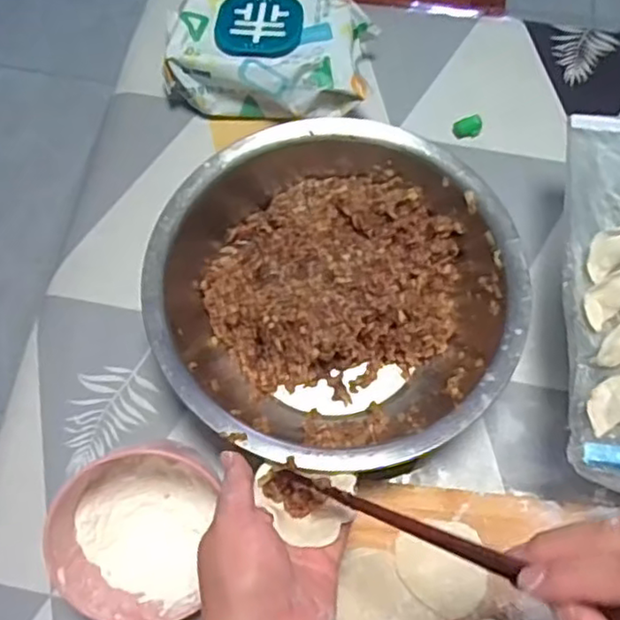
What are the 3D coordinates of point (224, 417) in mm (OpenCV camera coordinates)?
(-56, 71, 432)

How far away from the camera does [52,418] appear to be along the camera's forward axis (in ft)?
1.74

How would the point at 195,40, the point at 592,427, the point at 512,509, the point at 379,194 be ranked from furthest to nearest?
the point at 195,40
the point at 379,194
the point at 512,509
the point at 592,427

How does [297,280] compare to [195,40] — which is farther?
[195,40]

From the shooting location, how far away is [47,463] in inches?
20.28

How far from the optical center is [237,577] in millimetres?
329

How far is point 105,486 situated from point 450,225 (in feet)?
1.08

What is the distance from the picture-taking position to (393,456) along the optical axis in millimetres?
432

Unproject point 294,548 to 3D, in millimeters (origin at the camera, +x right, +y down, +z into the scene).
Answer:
(-9, 141, 391)

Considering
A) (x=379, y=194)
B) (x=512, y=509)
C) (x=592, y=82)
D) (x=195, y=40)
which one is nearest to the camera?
(x=512, y=509)

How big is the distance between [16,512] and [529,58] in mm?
636

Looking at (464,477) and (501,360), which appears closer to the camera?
(501,360)

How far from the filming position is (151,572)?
0.46 m

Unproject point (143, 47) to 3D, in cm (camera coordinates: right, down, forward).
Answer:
(-17.1, -27.1, 67.4)

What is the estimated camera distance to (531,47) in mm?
679

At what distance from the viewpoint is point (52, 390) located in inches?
21.18

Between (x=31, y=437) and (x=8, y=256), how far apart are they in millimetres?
985

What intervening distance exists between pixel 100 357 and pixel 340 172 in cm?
25.4

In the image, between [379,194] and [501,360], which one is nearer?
[501,360]

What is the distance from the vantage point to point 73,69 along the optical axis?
161.9 cm

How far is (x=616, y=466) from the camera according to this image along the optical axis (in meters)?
0.41

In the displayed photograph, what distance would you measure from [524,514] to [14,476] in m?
0.39

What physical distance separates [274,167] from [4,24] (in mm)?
1414
